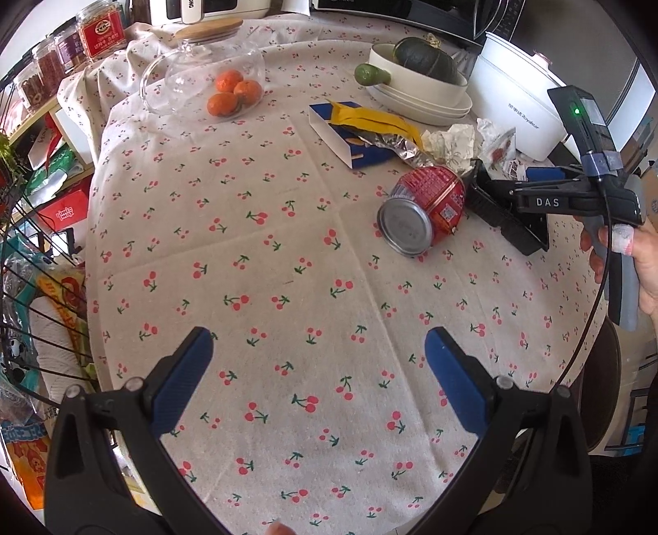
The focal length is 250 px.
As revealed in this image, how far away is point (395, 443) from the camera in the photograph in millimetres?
138

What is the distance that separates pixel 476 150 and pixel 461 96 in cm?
11.9

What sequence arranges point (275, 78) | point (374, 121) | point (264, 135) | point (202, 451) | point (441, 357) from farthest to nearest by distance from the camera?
point (275, 78), point (264, 135), point (374, 121), point (202, 451), point (441, 357)

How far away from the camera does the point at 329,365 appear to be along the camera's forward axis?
162 mm

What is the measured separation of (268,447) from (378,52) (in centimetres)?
46.4

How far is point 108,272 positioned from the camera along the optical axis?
6.70 inches

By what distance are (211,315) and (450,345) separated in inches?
6.05

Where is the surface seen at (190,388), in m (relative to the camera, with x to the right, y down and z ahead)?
(-0.049, 0.050, 0.080)

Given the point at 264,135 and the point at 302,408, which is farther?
the point at 264,135

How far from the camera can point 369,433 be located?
0.465 feet

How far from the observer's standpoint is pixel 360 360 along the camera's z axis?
0.165 metres

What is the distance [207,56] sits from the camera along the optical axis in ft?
0.887

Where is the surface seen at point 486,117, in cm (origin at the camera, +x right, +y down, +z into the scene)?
(29.2, -24.5, 31.4)

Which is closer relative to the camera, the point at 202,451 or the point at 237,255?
the point at 202,451

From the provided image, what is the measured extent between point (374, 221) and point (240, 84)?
0.255 m

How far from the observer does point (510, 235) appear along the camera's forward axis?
0.207 metres

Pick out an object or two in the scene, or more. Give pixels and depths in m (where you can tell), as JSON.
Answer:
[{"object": "wire rack", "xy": [37, 313]}, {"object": "glass jar", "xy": [198, 78]}, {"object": "blue box", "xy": [350, 140], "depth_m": 0.227}, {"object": "cherry-print tablecloth", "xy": [288, 255], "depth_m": 0.195}, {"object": "dented red can", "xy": [424, 210]}, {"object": "black plastic tray", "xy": [510, 222], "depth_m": 0.196}]

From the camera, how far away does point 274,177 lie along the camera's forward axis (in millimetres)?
230
